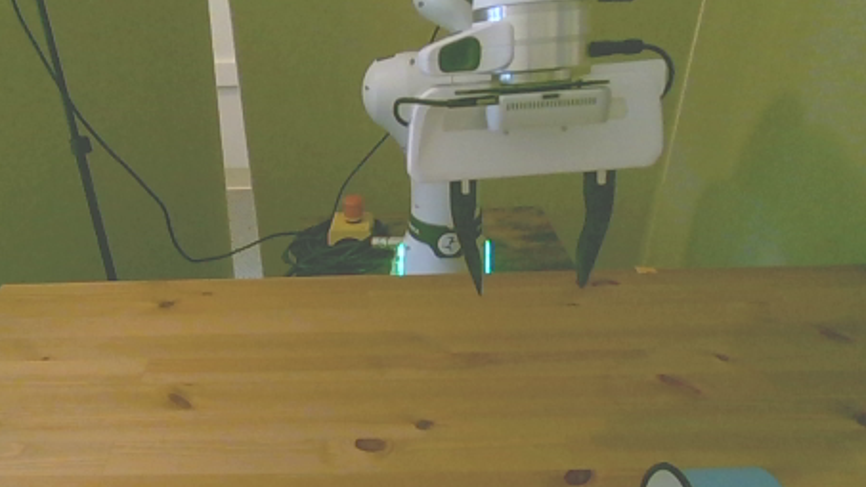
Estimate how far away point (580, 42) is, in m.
0.543
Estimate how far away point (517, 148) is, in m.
0.584
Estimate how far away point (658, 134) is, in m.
0.574
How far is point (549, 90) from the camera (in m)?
0.557
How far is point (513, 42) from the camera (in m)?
0.538
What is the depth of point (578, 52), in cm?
54.5
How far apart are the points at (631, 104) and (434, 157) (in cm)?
15.2
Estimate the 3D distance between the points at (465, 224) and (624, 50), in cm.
17.4
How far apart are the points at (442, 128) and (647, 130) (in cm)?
15.5
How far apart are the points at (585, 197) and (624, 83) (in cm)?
8.9
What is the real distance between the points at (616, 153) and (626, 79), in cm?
5.5
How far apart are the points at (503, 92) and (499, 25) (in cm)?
4.9
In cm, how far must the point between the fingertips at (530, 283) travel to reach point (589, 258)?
5.2
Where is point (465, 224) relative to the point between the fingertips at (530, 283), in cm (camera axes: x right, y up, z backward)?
-6.0, 4.7, 2.5
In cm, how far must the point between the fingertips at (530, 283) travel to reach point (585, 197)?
8.4
